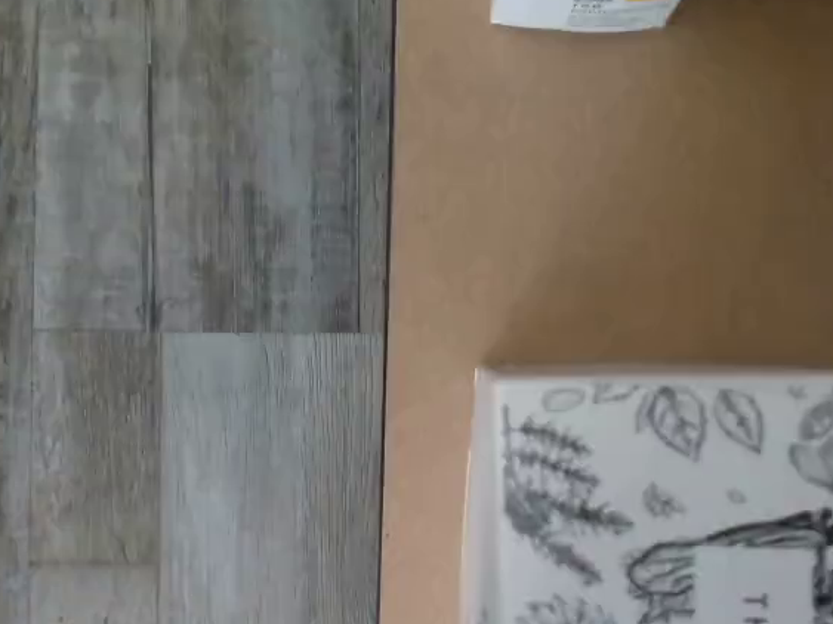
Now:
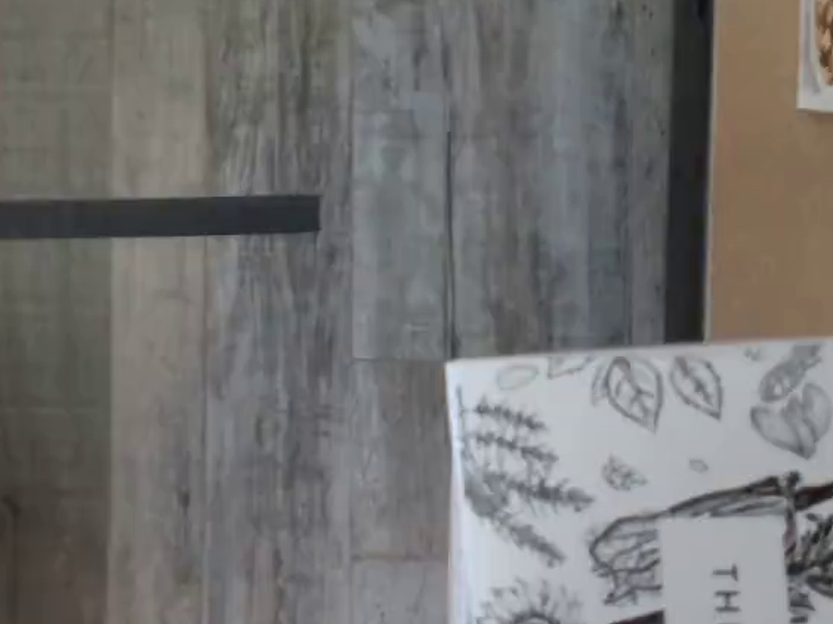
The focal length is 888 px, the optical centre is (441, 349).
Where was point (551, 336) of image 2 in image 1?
[268, 303]
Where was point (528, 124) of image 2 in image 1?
[242, 58]
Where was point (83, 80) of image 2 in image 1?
out of view
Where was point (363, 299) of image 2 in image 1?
[47, 258]
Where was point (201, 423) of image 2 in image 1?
out of view
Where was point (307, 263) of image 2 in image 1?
out of view
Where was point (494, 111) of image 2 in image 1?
[203, 42]
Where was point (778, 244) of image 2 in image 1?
[469, 180]
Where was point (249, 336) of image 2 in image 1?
out of view
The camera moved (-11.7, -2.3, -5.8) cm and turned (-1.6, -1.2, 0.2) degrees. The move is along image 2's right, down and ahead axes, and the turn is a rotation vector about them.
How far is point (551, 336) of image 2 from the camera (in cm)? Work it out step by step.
Match in image 1: (268, 303)
Lens distortion: small
Corrected for the turn = (268, 303) rotated by (1.6, 1.2, -0.2) degrees = (287, 279)
Parallax in x = 287 - 551 = -264 px
Pixels from centre = 287 - 441 = -154 px
Depth = (focal length · move right - pixels from centre · move ahead) / parallax = (888 · (-11.7) - (-154) · (-5.8)) / (-264) = (-10389.6 - 893.2) / (-264) = -11282.8 / (-264) = 42.7 cm
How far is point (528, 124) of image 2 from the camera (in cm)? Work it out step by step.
Match in image 1: (242, 58)
Lens distortion: small
Corrected for the turn = (242, 58) rotated by (1.6, 1.2, -0.2) degrees = (259, 32)
Parallax in x = 259 - 528 = -269 px
Pixels from centre = 259 - 441 = -182 px
Depth = (focal length · move right - pixels from centre · move ahead) / parallax = (888 · (-11.7) - (-182) · (-5.8)) / (-269) = (-10389.6 - 1055.6) / (-269) = -11445.2 / (-269) = 42.5 cm
